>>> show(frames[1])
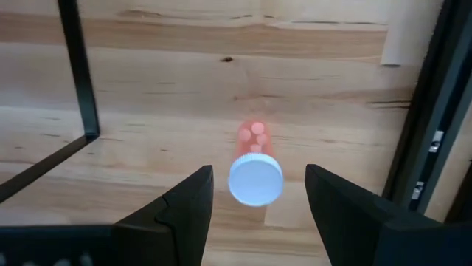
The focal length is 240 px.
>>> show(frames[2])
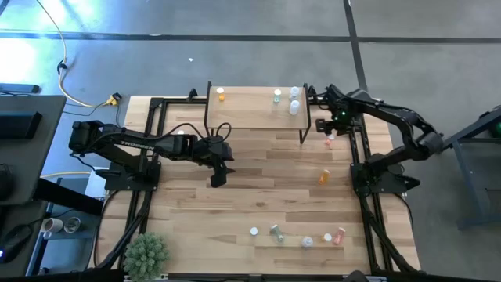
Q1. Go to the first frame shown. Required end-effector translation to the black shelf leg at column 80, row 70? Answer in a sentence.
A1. In the end effector's own frame, reaching the black shelf leg at column 80, row 70 takes a move of 5 in left, 2 in up and 3 in forward.

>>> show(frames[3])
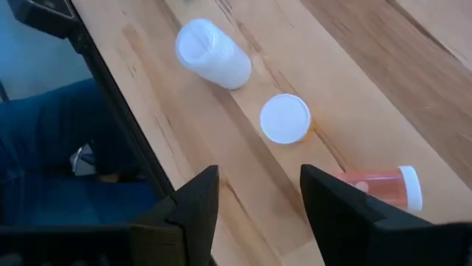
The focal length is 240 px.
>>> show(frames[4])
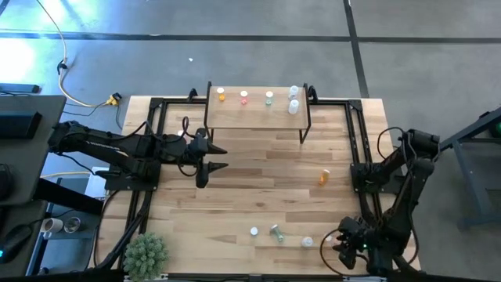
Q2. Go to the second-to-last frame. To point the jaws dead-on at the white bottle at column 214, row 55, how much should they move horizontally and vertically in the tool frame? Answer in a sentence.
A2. For a straight-on approach to the white bottle at column 214, row 55, shift the end effector 1 in left and 2 in up.

